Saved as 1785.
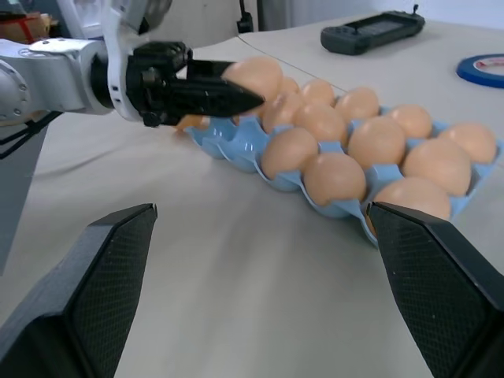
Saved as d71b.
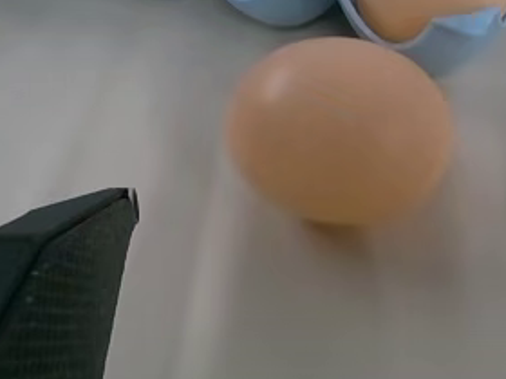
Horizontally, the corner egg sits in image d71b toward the right.
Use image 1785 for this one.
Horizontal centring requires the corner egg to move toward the left.
